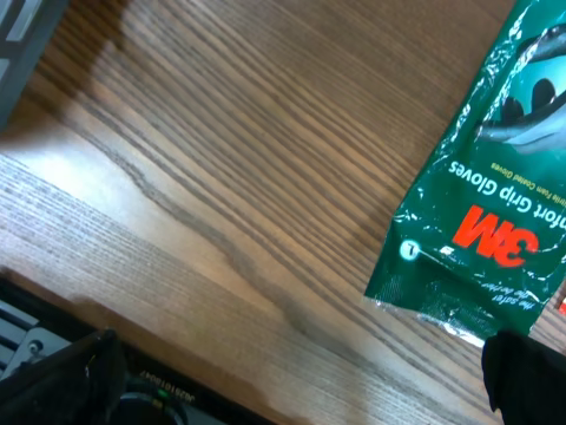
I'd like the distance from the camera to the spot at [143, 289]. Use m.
0.292 meters or so.

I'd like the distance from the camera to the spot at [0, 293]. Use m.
0.283 meters or so.

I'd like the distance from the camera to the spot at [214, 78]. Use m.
0.247 meters or so.

